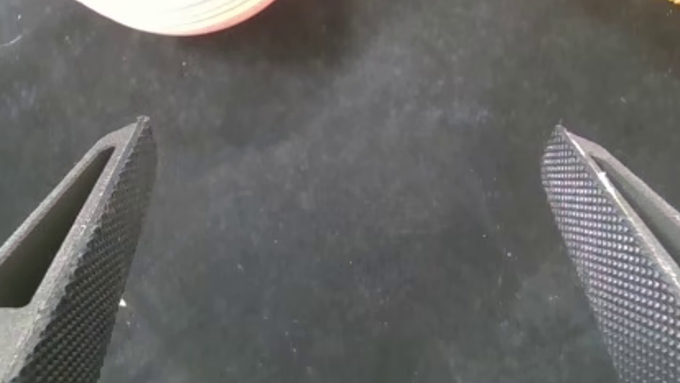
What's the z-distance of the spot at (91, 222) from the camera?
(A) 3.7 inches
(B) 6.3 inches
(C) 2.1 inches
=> (A) 3.7 inches
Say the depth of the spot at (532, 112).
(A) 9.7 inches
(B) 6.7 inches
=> (A) 9.7 inches
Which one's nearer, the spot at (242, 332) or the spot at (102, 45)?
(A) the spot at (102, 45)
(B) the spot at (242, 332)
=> (B) the spot at (242, 332)
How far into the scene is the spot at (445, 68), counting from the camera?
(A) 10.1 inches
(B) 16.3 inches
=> (A) 10.1 inches
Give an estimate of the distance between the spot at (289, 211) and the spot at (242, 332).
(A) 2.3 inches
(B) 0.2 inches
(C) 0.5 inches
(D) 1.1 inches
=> (A) 2.3 inches
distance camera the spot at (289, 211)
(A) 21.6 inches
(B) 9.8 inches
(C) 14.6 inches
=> (B) 9.8 inches
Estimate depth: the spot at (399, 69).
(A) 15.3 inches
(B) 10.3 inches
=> (B) 10.3 inches
